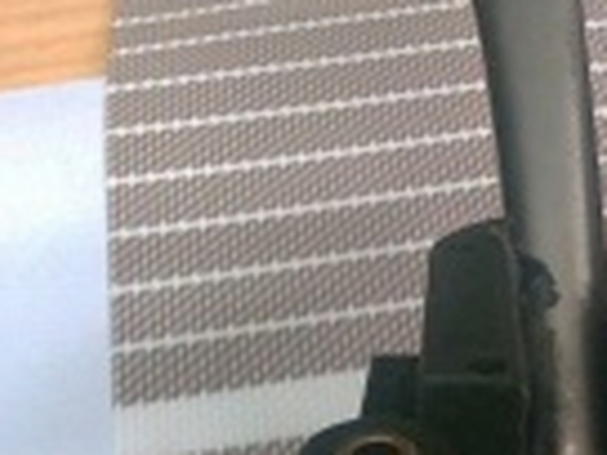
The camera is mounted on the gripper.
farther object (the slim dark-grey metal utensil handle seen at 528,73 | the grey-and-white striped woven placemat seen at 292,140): the grey-and-white striped woven placemat
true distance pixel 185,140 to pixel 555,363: 5.3 inches
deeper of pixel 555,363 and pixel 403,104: pixel 403,104
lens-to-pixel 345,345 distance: 7.4 inches
